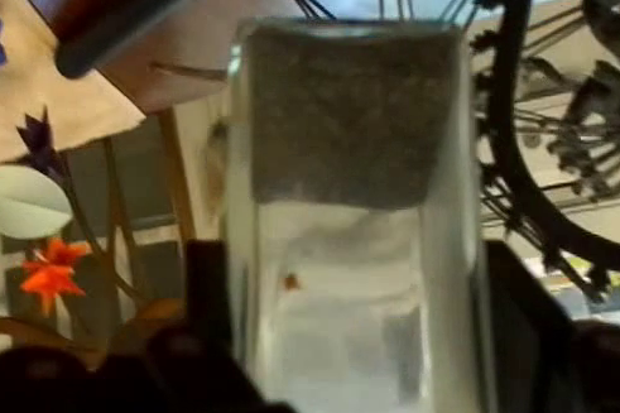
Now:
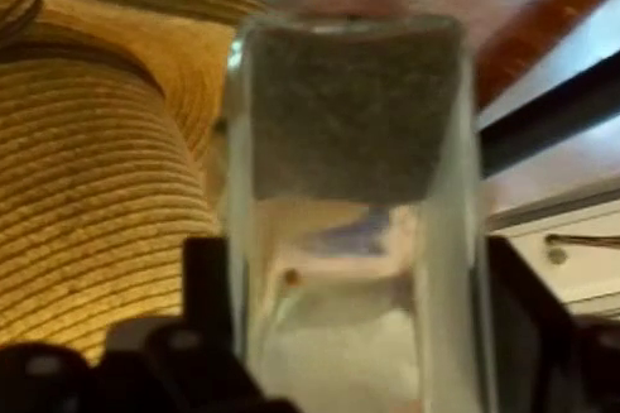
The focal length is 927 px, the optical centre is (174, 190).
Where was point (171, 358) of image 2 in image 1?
on the gripper
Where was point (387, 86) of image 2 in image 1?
moved
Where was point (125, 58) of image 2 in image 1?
out of view
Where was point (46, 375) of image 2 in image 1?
on the gripper
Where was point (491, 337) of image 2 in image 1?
on the gripper
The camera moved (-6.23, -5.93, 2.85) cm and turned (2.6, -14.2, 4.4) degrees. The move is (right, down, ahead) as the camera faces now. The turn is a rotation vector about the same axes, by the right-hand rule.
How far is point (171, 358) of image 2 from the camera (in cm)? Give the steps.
Same point in image 1: it moves with the camera, so can't triangulate
Depth ≈ 12.1 cm
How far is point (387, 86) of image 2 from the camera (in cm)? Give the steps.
Same point in image 1: it moved, so can't triangulate
Depth ≈ 15.8 cm
